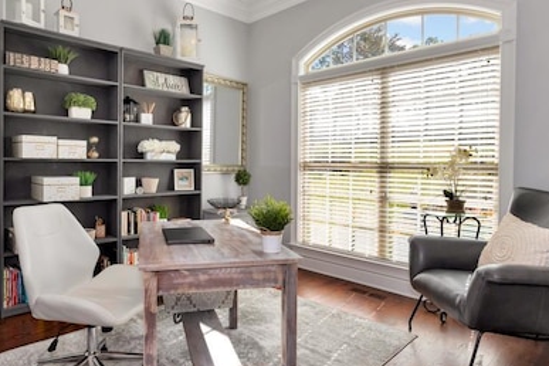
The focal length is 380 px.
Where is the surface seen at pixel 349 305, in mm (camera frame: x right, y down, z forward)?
(579, 996, 3298)

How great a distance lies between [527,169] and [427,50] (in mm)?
1193

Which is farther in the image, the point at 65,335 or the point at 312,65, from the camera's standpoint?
the point at 312,65

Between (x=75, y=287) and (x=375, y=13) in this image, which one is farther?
(x=375, y=13)

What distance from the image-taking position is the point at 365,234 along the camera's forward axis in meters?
3.90

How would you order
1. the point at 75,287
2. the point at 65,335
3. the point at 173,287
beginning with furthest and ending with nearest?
the point at 65,335 → the point at 75,287 → the point at 173,287

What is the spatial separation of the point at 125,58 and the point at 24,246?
221 cm

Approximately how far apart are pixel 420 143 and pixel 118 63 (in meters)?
2.71

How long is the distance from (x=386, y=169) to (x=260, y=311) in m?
1.76

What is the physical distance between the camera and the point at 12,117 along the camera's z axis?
268cm

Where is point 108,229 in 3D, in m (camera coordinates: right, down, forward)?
(-1.52, 0.42, 3.32)

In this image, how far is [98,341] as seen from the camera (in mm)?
2331

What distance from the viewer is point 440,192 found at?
344cm

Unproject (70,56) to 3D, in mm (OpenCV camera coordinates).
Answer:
(-1671, -1035, 2864)

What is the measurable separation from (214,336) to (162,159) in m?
1.81

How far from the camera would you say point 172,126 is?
12.0ft

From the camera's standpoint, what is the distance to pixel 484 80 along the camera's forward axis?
3183mm

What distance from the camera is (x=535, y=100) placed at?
294cm

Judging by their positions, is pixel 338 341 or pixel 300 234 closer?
pixel 338 341

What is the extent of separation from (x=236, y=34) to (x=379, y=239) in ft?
9.20

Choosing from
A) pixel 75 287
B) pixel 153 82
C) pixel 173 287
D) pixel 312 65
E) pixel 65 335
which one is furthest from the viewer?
pixel 312 65

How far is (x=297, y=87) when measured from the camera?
4256 mm

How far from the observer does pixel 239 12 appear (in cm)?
448
